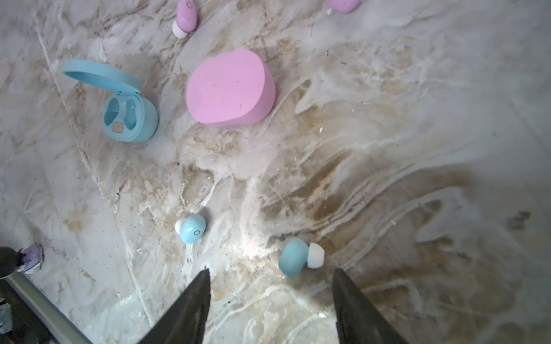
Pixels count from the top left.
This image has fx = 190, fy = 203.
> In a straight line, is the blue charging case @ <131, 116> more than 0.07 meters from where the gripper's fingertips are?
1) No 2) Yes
2
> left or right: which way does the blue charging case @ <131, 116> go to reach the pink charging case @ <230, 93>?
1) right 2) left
1
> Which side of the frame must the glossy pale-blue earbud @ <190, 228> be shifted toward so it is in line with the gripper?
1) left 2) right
2
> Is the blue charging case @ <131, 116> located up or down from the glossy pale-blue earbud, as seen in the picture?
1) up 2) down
1
